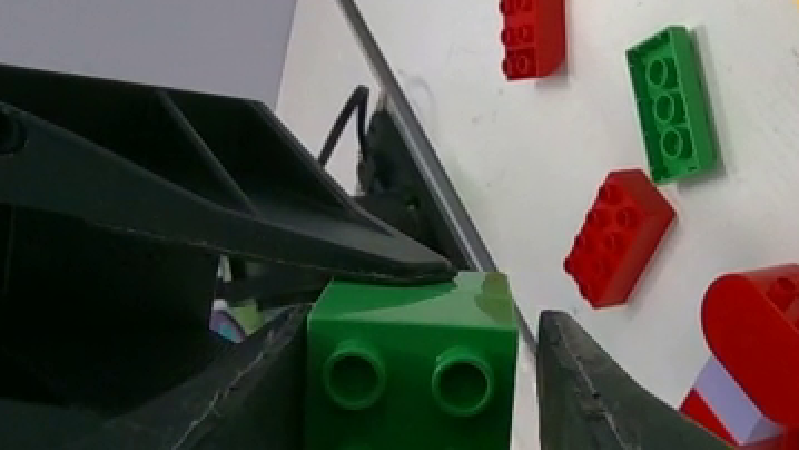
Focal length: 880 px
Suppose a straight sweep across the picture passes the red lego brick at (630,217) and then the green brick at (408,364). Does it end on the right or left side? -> left
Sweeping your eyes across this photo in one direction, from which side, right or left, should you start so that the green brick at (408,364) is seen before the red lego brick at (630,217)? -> left
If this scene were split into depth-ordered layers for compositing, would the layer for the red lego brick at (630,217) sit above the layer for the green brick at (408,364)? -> no
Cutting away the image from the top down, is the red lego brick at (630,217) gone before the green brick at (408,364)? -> yes
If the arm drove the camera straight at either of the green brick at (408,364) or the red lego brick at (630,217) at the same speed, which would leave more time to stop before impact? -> the red lego brick
